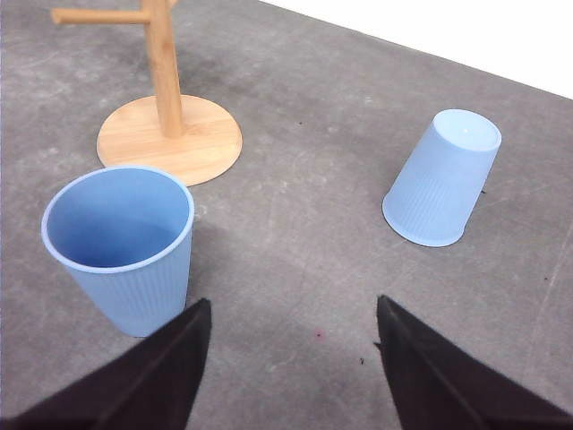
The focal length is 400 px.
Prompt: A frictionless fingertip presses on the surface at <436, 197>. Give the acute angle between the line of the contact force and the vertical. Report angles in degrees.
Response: 84

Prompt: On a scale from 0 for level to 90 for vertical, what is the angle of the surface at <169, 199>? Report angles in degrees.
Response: 82

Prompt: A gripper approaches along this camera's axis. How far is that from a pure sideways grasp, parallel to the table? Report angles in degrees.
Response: 49

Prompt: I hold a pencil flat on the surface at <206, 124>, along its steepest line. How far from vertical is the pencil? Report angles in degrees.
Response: 87

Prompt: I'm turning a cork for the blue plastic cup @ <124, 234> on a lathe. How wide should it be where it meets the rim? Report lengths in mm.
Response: 77

